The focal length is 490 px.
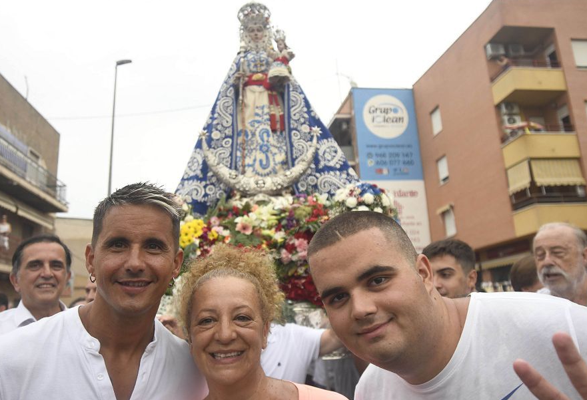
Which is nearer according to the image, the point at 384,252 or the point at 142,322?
the point at 384,252

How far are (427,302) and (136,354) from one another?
1.41 meters

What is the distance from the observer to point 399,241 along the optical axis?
81.6 inches

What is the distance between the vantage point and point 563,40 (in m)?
21.4

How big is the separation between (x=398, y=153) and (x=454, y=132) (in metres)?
2.94

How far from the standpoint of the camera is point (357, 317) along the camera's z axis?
1911 mm

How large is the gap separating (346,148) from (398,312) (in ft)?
93.5

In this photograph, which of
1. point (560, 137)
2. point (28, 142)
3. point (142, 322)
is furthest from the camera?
point (28, 142)

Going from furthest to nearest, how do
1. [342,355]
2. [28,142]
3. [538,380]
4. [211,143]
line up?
[28,142]
[211,143]
[342,355]
[538,380]

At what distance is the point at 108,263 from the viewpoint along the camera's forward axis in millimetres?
2267

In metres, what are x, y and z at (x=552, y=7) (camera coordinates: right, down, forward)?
(11.65, -8.65, 21.66)

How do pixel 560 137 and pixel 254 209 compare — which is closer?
pixel 254 209

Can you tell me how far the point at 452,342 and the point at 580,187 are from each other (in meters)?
21.4

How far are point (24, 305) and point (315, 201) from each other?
108 inches

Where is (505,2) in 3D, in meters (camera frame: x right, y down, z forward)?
(9.29, -8.64, 21.17)

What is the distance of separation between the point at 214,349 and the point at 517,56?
2374 centimetres

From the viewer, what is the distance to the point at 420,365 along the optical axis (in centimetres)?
189

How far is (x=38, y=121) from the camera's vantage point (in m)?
25.1

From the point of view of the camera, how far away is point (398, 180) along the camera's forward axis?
24.4m

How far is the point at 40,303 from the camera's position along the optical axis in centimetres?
430

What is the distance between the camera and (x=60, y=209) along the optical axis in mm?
26383

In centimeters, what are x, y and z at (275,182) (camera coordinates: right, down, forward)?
(-19, -18, 514)

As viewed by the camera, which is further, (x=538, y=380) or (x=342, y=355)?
(x=342, y=355)
